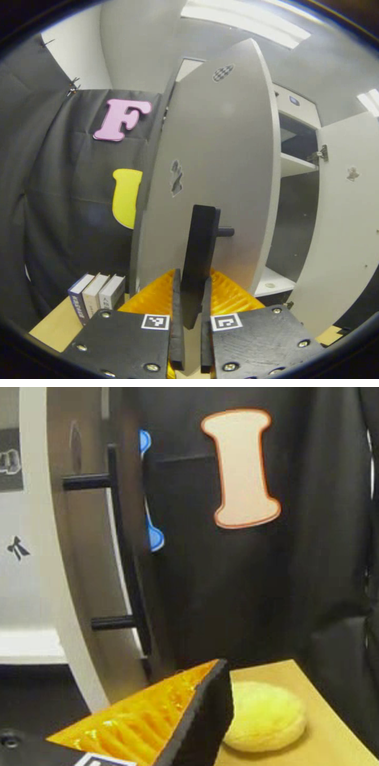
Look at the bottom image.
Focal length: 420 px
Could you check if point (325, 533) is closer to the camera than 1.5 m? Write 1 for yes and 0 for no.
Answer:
1
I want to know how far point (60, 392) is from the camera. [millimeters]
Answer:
About 202 mm.
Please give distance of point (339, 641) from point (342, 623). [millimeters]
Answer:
60 mm or so.
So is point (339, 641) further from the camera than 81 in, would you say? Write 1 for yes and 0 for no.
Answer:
0
